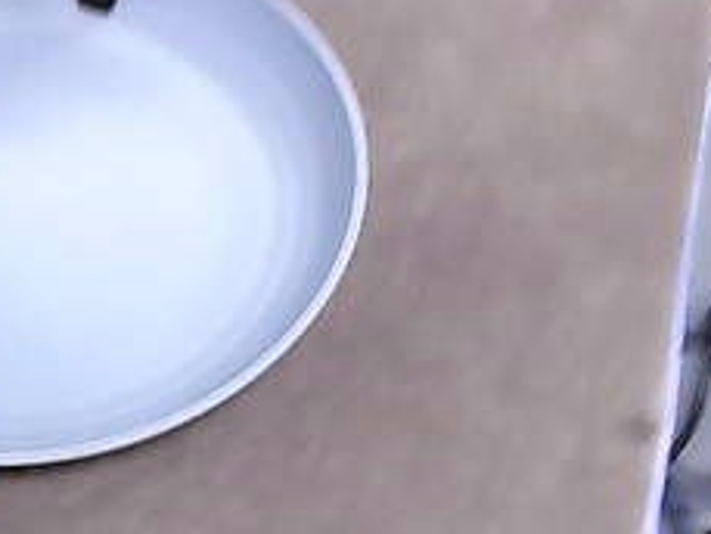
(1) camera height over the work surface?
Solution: The camera is at 34.1 cm.
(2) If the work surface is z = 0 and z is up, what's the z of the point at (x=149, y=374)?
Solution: It's 0.0 cm up.
